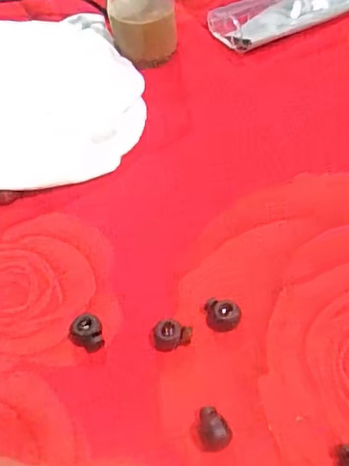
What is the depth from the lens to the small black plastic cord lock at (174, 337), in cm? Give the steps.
Opposite edges: (151, 335), (192, 335)
Actual size parallel to the image plane: about 2.1 cm
Size in pixels = 192 - 151 = 41 px
Focal length: about 500 px
Depth = focal length * actual size / size in pixels = 500 * 2.1 / 41 = 25.6 cm
